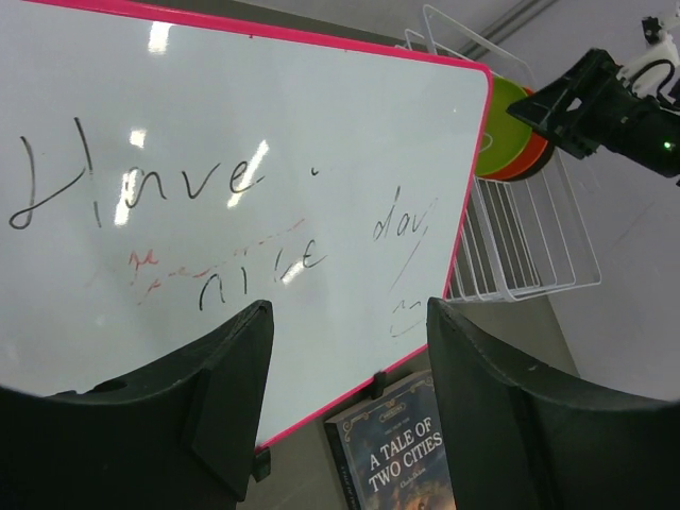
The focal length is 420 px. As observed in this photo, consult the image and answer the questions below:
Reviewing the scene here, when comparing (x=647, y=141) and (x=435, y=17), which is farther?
(x=435, y=17)

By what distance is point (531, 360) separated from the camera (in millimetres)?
89

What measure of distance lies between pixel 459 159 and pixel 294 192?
0.625 ft

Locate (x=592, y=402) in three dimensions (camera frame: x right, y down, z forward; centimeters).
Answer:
(3.5, 2.1, 5.8)

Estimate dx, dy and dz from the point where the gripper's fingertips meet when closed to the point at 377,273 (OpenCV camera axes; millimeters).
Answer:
(27, -4, 205)

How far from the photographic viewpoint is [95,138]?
172 millimetres

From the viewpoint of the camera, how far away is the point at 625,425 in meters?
0.044

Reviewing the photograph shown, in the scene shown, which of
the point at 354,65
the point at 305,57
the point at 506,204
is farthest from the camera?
the point at 506,204

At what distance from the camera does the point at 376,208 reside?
12.67 inches

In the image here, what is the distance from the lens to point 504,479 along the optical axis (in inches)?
2.85

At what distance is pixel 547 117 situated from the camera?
0.500 m

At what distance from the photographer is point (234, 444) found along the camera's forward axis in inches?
4.01

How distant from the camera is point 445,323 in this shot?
0.116 metres

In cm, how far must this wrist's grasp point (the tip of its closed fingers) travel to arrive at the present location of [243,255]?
11.9

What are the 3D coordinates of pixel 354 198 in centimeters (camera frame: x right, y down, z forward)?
(0.6, -4.1, 30.0)

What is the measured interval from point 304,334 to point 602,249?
2.174 ft

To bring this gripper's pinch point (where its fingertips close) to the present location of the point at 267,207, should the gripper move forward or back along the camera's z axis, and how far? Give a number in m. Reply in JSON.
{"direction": "forward", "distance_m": 0.099}

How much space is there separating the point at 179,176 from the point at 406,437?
1.165 feet

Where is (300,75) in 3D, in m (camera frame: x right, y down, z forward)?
(-0.025, -0.101, 0.231)

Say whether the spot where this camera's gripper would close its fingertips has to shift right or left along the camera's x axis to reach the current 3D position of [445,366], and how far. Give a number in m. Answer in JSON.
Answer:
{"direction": "right", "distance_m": 0.027}

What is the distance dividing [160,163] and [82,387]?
120mm

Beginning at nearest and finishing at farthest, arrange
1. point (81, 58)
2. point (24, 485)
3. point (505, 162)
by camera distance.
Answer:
point (24, 485) < point (81, 58) < point (505, 162)

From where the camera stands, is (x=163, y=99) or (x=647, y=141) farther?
(x=647, y=141)

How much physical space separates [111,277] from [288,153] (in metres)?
0.116

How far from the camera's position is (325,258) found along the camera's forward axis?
0.990ft

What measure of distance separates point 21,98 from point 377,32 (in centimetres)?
60.5
